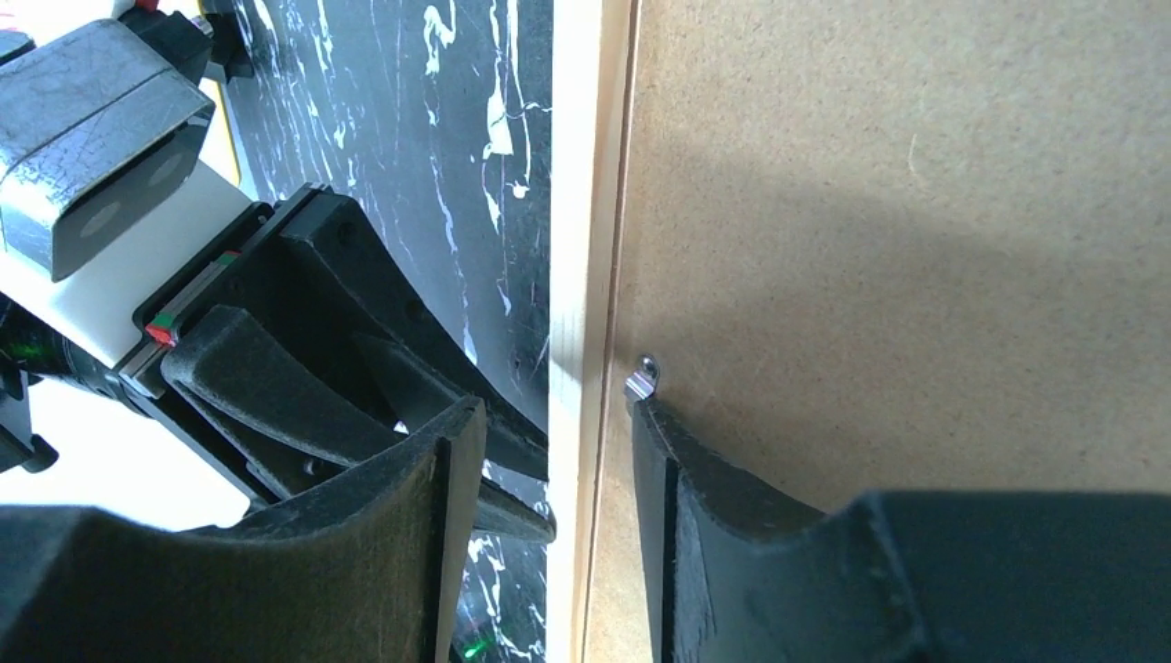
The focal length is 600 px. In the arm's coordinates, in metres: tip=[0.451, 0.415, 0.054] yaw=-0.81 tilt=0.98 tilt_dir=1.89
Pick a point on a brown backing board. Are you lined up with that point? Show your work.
Brown backing board: pixel (892, 289)
Where the gripper would land if lowered vertically: (601, 388)
Error right in the image ≈ 0.064 m
Error up in the image ≈ 0.050 m
Image right, in the arm's axes = (cos(yaw), sin(yaw)) = (cos(-0.81), sin(-0.81)) = (0.689, -0.724)
Image up, in the arm's axes = (-sin(yaw), cos(yaw)) = (0.724, 0.689)
Move = error right * image right + error up * image up = 0.064 * (0.689, -0.724) + 0.050 * (0.724, 0.689) = (0.080, -0.012) m
Goal = tip + move = (0.451, 0.415) + (0.080, -0.012) = (0.531, 0.403) m
Distance to move = sqrt(0.080^2 + (-0.012)^2) = 0.081 m
Lined up (within 0.02 m)? 0.081 >= 0.02, so no
